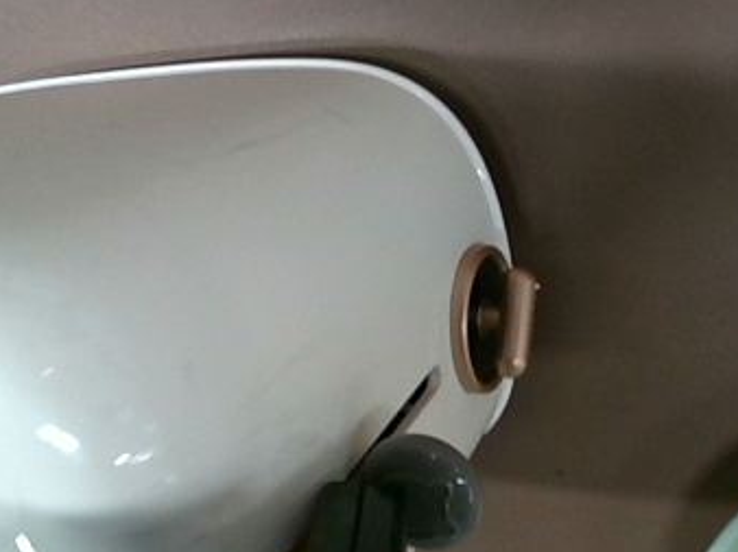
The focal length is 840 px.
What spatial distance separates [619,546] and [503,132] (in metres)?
0.150

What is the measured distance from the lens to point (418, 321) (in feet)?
0.627

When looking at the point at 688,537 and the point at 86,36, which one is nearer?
the point at 688,537

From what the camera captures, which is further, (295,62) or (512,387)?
(512,387)

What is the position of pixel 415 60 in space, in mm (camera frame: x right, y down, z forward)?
(14, -64, 246)

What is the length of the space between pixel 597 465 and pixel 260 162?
16.4cm

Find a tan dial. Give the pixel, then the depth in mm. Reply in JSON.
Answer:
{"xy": [492, 319], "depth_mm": 219}

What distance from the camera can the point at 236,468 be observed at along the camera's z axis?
0.461 ft

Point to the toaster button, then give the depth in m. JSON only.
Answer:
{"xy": [420, 494], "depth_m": 0.161}

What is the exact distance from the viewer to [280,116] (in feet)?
0.656

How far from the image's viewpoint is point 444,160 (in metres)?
0.218

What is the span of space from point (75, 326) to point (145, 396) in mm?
15

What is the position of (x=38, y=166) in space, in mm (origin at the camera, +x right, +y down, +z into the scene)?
(-64, -21, 167)

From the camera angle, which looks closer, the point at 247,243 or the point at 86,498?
the point at 86,498

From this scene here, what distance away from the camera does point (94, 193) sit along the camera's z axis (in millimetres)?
157

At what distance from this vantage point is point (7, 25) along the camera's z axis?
312 millimetres

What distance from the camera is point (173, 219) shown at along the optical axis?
0.509ft

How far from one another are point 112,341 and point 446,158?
112mm

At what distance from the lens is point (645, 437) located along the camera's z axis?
26.5 centimetres
